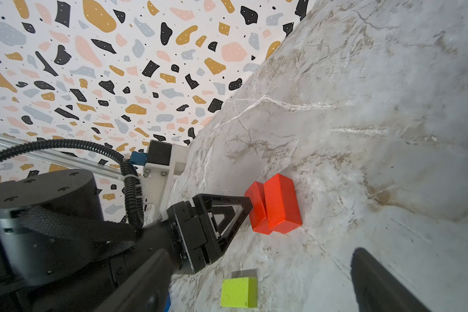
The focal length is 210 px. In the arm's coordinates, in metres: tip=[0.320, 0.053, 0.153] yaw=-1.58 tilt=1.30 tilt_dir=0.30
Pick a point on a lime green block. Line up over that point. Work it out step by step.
Lime green block: at (238, 292)
Where the gripper would land: (391, 287)
Error right in the picture ≈ -0.182 m
Error up in the picture ≈ 0.011 m (measured parallel to the ground, though from here the point appears below the landing spot)
Picture right, in the arm's axes = (cos(yaw), sin(yaw)) = (cos(-1.58), sin(-1.58)) = (-0.009, -1.000)
Picture up, in the arm's axes = (-sin(yaw), cos(yaw)) = (1.000, -0.009)
Move = error right · picture right + error up · picture up = -0.182 · (-0.009, -1.000) + 0.011 · (1.000, -0.009) = (0.013, 0.182) m
New position = tip + move = (0.320, 0.053) + (0.013, 0.182) = (0.333, 0.235) m
Distance to move = √(0.013² + 0.182²) = 0.182 m
Lined up already (within 0.02 m)? 0.182 ≥ 0.02, so no
